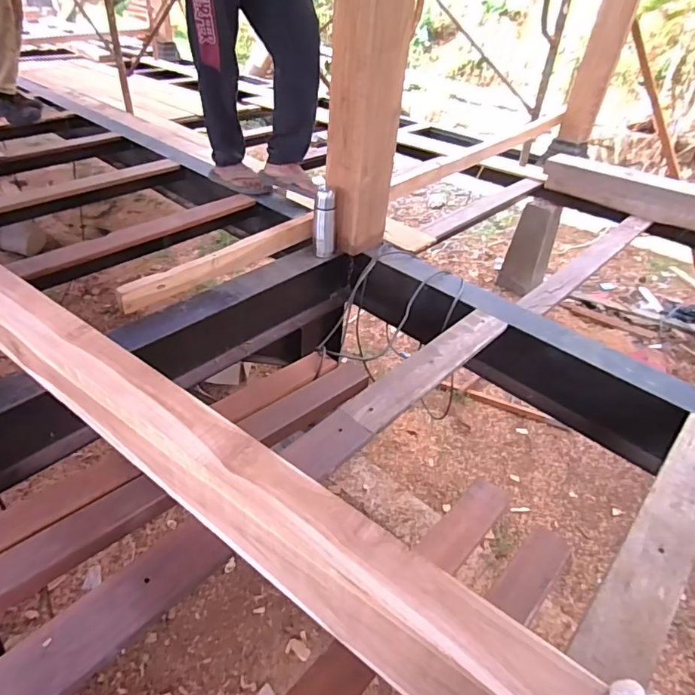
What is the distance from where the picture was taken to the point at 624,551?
78.4 cm

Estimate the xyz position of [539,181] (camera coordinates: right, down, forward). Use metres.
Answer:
(0.992, -0.867, 2.553)

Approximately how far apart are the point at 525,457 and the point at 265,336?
135.3 centimetres

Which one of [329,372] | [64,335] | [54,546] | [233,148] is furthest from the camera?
[233,148]

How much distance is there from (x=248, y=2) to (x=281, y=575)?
169.2 centimetres

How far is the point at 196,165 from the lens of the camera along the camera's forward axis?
81.65 inches

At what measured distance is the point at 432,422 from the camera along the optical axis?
2330 millimetres

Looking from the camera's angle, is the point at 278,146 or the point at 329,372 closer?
the point at 329,372

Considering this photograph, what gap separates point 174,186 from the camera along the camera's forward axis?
2254 mm

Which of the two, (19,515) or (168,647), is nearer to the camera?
(19,515)

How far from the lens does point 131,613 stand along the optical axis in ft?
2.070

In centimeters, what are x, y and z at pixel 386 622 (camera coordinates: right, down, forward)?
(4.2, 30.4, 53.7)

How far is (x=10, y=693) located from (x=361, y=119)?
1.340 m

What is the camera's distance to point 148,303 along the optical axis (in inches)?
46.79

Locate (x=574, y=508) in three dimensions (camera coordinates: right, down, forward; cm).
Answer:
(90.3, 64.2, 198.7)

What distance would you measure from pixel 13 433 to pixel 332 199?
99.5 cm

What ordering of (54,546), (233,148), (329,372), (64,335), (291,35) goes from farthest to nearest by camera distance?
(233,148)
(291,35)
(329,372)
(64,335)
(54,546)

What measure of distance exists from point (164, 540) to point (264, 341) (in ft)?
2.693

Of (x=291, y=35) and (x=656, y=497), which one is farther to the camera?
(x=291, y=35)

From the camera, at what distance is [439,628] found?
51.6 cm

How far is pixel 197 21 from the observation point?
149.8cm

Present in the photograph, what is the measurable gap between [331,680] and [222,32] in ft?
5.786

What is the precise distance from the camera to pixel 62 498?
80.0 cm
